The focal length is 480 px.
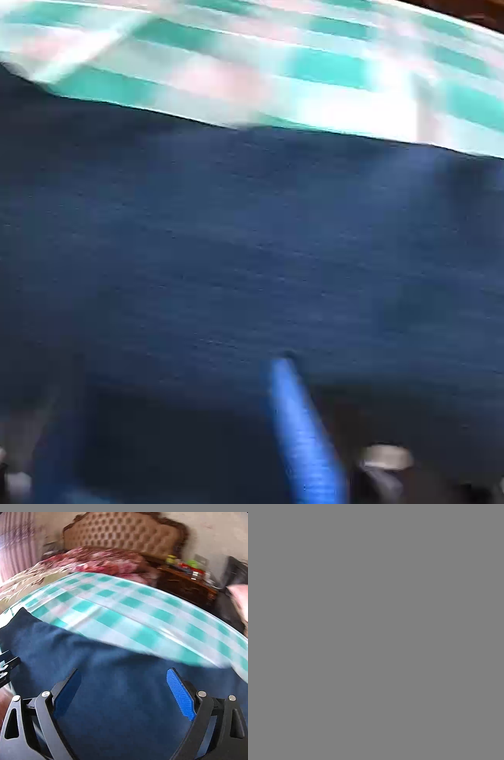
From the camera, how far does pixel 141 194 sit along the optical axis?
0.178 metres

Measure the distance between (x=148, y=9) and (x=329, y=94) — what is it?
0.652 ft

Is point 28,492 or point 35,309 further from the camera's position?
point 35,309

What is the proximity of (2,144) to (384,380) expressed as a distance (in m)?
0.179

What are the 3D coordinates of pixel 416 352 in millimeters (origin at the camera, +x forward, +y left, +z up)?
(146, -53, -32)

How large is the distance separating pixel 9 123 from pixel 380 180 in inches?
6.63

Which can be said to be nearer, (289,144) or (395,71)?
(289,144)

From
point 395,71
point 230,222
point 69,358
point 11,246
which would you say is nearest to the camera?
point 69,358

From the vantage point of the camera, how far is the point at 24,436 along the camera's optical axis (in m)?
0.077

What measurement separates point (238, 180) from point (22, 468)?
0.142 m

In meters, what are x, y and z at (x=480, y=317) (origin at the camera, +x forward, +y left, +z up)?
(0.158, -0.083, -0.023)

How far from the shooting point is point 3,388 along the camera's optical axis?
4.66 inches

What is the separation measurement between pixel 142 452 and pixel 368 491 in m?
0.065

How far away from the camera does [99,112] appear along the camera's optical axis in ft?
0.707

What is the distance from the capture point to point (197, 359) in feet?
0.451

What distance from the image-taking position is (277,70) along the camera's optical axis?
316mm

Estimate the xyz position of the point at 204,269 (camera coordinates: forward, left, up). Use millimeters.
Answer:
(159, 16, -6)

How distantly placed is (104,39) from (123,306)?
0.257 meters

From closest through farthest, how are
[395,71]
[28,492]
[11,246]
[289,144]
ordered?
1. [28,492]
2. [11,246]
3. [289,144]
4. [395,71]

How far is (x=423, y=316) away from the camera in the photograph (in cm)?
15.7

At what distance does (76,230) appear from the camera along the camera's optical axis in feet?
0.531

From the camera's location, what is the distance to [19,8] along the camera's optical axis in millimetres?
365

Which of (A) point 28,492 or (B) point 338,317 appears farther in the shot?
(B) point 338,317
